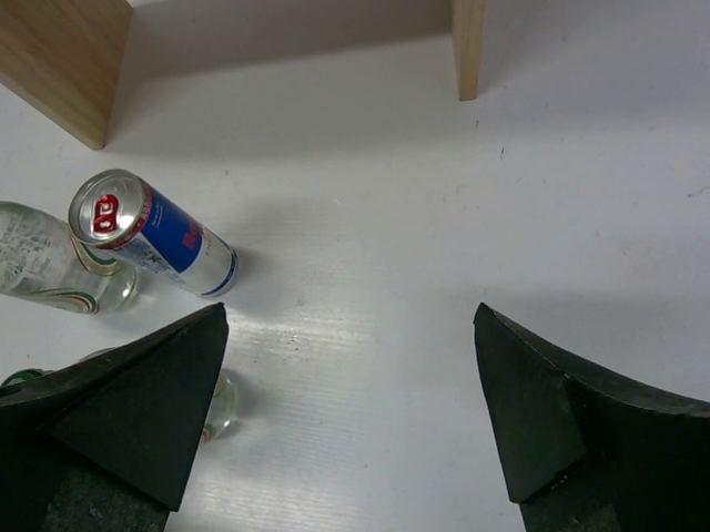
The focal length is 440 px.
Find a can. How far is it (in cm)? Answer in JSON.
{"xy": [122, 216], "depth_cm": 26.0}
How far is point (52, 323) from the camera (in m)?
0.400
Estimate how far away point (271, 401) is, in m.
0.341
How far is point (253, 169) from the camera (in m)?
0.413
